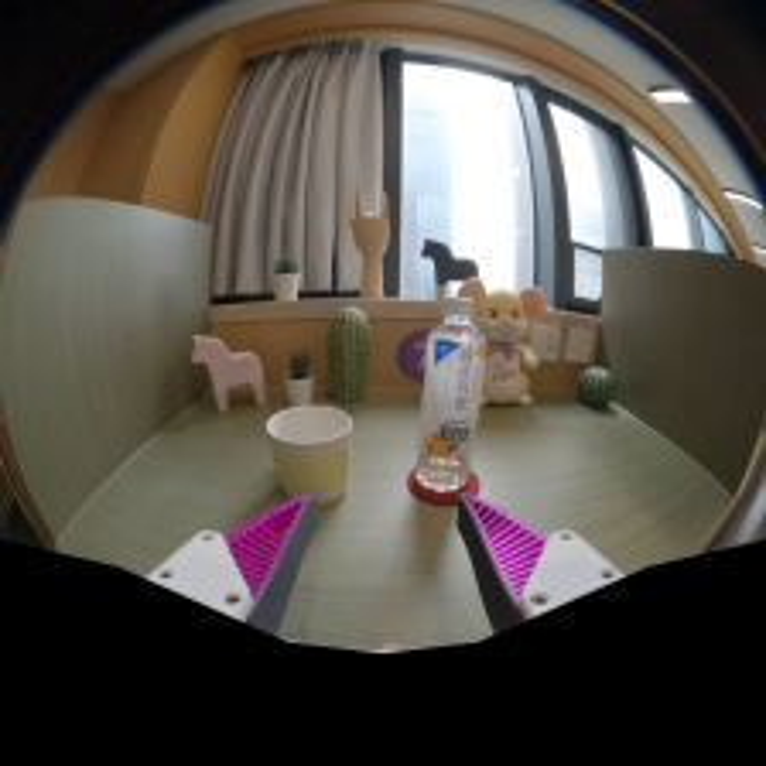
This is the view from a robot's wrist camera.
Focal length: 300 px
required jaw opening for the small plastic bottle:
0.052 m
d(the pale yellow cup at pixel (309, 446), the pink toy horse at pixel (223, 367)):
0.347 m
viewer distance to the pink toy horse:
0.514 m
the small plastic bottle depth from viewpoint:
0.276 m
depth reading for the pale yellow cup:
0.274 m
